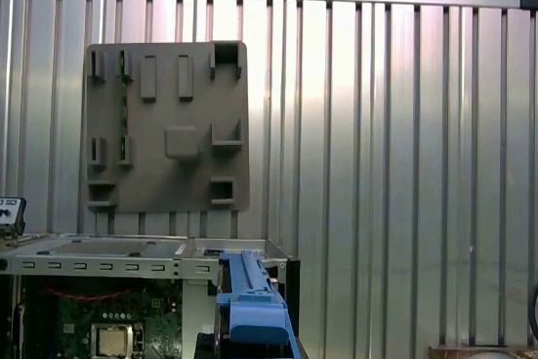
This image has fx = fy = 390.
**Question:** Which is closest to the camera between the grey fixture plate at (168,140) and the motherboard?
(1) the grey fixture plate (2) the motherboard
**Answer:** (1) the grey fixture plate

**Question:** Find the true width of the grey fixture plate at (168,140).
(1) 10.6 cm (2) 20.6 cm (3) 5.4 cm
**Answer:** (2) 20.6 cm

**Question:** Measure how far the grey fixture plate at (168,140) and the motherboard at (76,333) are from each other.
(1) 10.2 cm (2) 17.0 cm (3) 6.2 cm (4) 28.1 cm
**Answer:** (4) 28.1 cm

